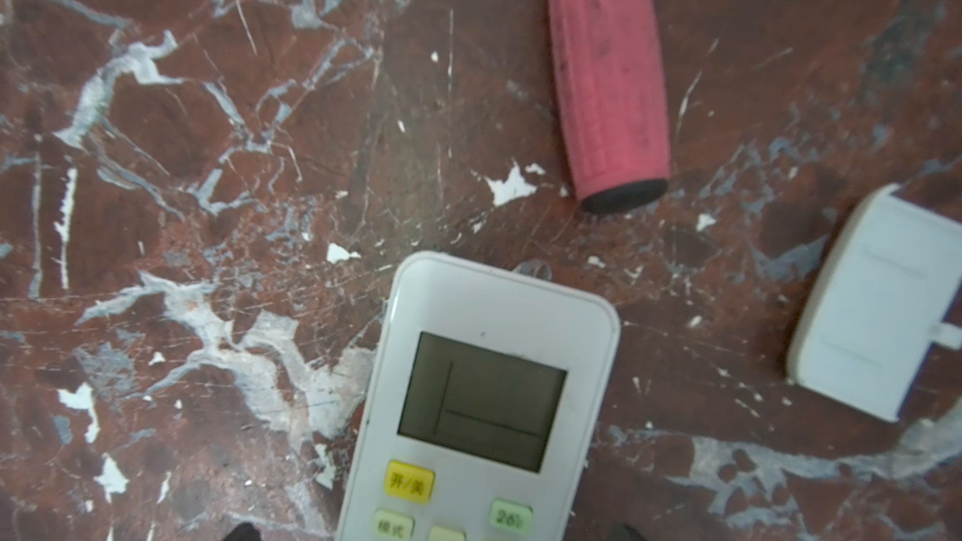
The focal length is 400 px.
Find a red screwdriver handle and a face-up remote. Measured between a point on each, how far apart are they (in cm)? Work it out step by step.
Red screwdriver handle: at (608, 83), depth ≈ 8.6 cm
Face-up remote: at (476, 449), depth ≈ 9.6 cm
Difference in the image plane ≈ 8.2 cm
Depth difference = 9.6 - 8.6 = 1.0 cm
Total distance = √(difference in the image plane² + depth difference²) = √(8.2² + 1.0²) = 8.3 cm
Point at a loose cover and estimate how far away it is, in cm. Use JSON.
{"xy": [879, 315], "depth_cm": 10.1}
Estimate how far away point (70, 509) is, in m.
0.12
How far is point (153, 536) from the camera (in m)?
0.12
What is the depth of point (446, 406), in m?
0.10
